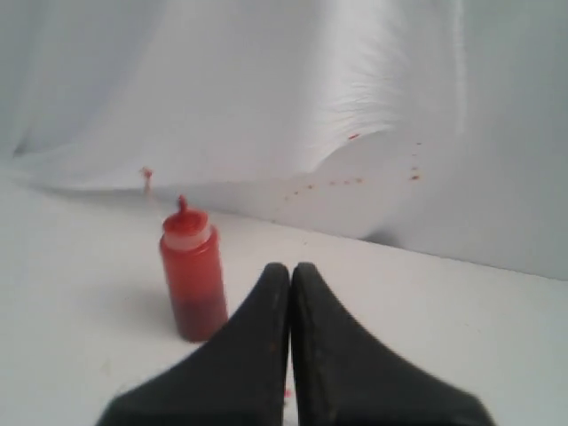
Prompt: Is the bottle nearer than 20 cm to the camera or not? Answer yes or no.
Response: No

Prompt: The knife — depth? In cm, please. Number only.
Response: Not in frame

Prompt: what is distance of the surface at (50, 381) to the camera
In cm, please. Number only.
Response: 57

